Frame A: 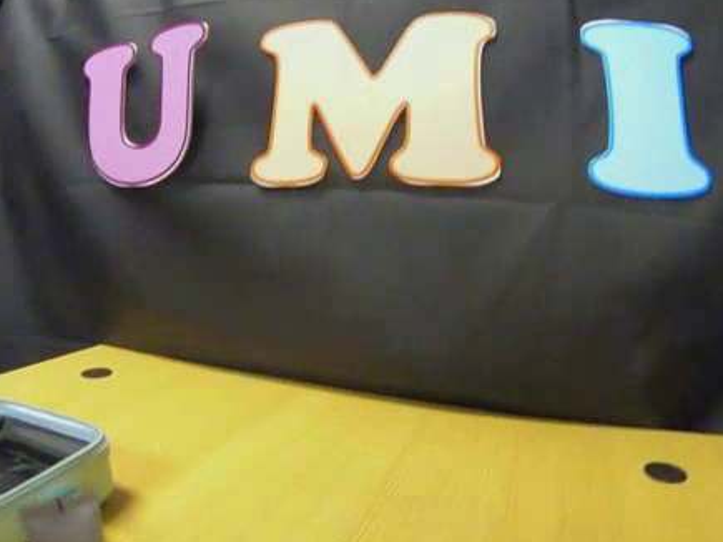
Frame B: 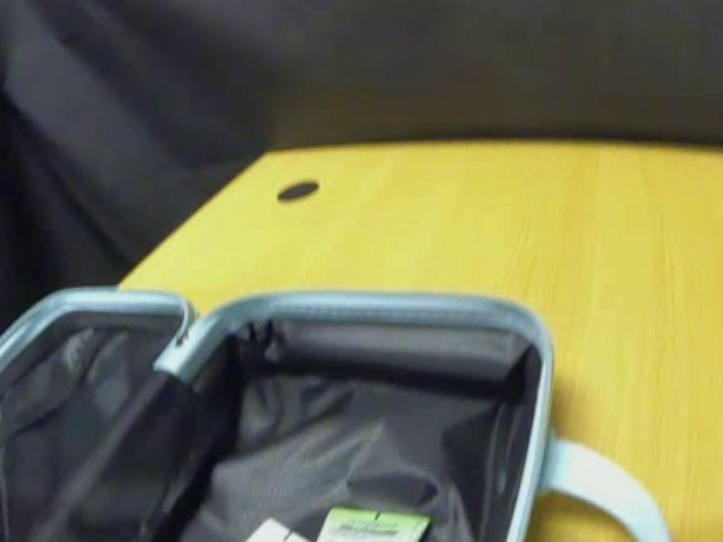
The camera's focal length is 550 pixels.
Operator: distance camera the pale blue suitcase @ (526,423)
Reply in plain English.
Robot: The pale blue suitcase @ (526,423) sits about 9.3 inches away.
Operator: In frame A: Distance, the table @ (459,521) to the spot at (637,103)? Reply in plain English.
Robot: Around 25.8 inches, point to point.
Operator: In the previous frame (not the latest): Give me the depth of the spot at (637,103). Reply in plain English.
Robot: The depth is 25.8 inches.
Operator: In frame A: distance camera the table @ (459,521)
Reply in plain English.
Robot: 17.1 inches, roughly.
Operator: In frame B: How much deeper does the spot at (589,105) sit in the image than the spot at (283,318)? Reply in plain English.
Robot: My estimate is 7.9 inches.
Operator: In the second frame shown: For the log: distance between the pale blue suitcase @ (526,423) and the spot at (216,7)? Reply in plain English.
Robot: Just about 24.3 inches.
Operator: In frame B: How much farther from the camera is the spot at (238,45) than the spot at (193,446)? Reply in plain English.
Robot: About 12.2 inches.
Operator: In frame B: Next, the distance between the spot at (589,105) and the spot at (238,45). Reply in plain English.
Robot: It comes to 16.7 inches.
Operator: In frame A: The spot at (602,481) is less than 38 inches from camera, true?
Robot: Yep
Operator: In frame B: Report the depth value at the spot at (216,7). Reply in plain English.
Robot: Estimated at 22.3 inches.
